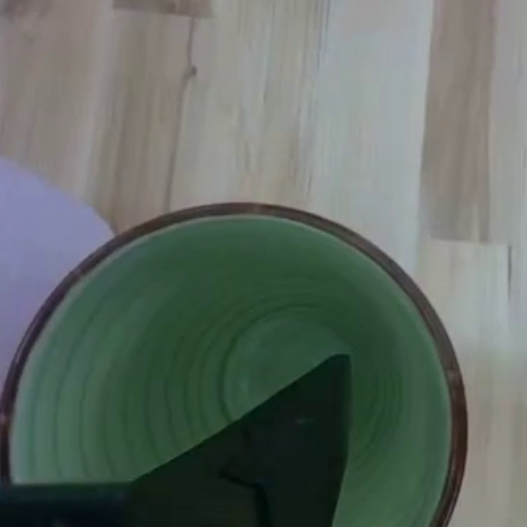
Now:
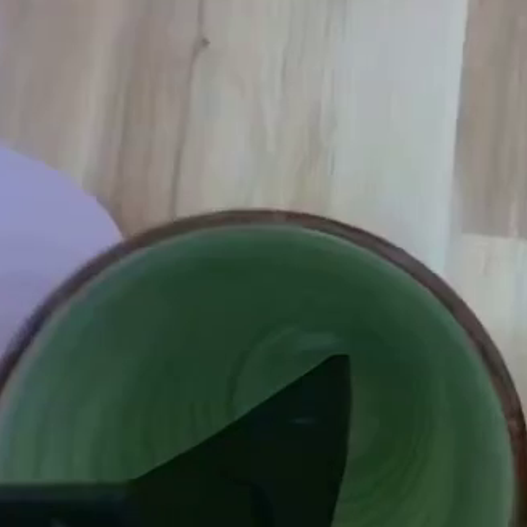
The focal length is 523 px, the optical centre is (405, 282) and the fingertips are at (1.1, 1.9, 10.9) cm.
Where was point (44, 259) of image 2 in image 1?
[55, 262]
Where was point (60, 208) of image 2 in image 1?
[67, 219]
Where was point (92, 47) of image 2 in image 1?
[90, 79]
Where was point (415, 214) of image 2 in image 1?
[386, 223]
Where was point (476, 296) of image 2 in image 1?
[442, 296]
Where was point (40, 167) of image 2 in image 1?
[47, 185]
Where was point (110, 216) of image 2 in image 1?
[108, 226]
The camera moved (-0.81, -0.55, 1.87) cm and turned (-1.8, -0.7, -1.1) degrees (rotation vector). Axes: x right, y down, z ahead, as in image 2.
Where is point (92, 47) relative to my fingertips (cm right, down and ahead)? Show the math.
Same point in image 1: (90, 79)
Lens distortion: small
Without the rotation = (90, 79) rotated by (1.8, 0.7, 1.1) degrees = (99, 55)
Parallax in y = 55 - 47 = 8 px, too small to triangulate
Estimated depth: about 18.9 cm
Right of the camera: about -11.5 cm
Down from the camera: about -8.6 cm
Offset = (right, down, depth) - fingertips = (-11.5, -8.6, 18.9) - (1.1, 1.9, 10.9) = (-12.6, -10.5, 8.0) cm
Would the fingertips close on that exact spot? no
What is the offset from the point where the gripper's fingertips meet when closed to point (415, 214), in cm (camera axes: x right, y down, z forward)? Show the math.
Same point in image 1: (386, 223)
Lens distortion: small
Without the rotation = (386, 223) rotated by (1.8, 0.7, 1.1) degrees = (394, 206)
Parallax in x = 394 - 415 = -21 px
Pixels from centre = 394 - 405 = -11 px
Depth = (focal length * move right - pixels from centre * move ahead) / parallax = (523 * (-0.81) - (-11) * 1.87) / (-21) = (-423.63 - (-20.57)) / (-21) = -403.06 / (-21) = 19.2 cm
Right of the camera = (x - centre x) * depth / focal length = (415 - 405) * 19.2 / 523 = 0.4 cm
Down from the camera = (y - centre y) * depth / focal length = (214 - 282) * 19.2 / 523 = -2.5 cm
Offset = (right, down, depth) - fingertips = (0.4, -2.5, 19.2) - (1.1, 1.9, 10.9) = (-0.7, -4.4, 8.3) cm
Would the fingertips close on that exact spot? no
